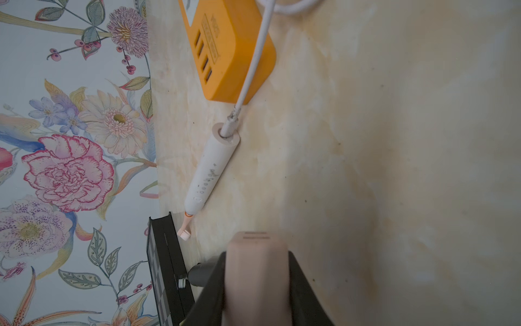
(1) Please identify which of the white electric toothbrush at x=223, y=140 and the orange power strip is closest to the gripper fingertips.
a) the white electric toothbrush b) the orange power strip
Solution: a) the white electric toothbrush
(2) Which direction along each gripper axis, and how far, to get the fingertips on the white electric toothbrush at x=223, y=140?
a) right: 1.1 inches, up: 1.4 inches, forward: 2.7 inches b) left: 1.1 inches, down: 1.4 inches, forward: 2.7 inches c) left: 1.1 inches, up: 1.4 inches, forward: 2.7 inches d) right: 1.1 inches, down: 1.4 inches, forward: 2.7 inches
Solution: c) left: 1.1 inches, up: 1.4 inches, forward: 2.7 inches
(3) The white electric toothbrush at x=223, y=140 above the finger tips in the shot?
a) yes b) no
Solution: a) yes
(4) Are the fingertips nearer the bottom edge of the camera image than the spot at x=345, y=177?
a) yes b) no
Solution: a) yes
